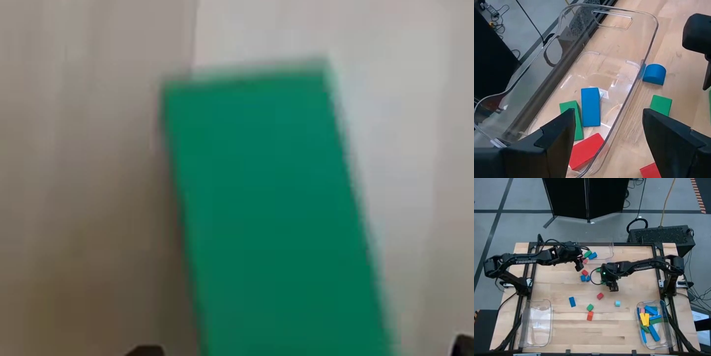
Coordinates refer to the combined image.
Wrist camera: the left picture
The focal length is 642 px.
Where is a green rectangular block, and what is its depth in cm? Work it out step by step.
Pixel: (283, 258)
Edge pixels: (191, 275), (366, 238)
Span in the image = sqrt((366 - 191)^2 + (275 - 238)^2) = 179 px
True span ≈ 2.8 cm
Distance from the camera = focal length * true span / span in the image = 642 * 2.8 / 179 = 10.0 cm
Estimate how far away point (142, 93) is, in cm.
11.3
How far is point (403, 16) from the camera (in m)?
0.12
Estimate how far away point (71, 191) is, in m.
0.11
